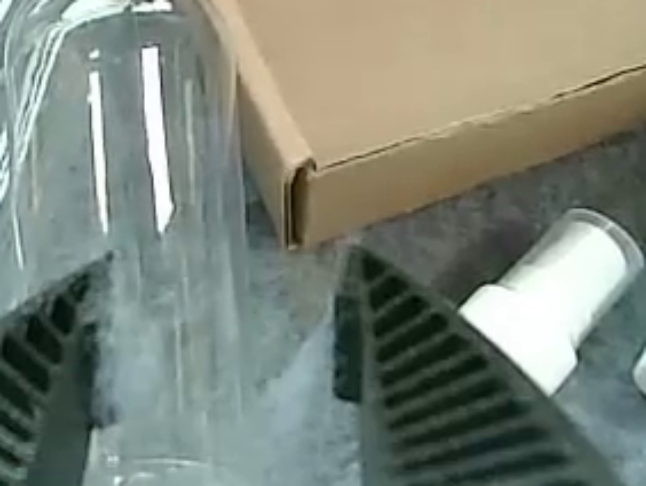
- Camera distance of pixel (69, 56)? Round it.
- It's roughly 0.17 meters from the lens.
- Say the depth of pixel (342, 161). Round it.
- Around 0.18 meters.
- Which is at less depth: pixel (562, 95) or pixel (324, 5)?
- The nearer one is pixel (562, 95).
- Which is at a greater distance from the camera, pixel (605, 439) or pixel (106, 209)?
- Pixel (605, 439) sits farther back.
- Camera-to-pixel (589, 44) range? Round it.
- It's roughly 0.24 meters from the lens.
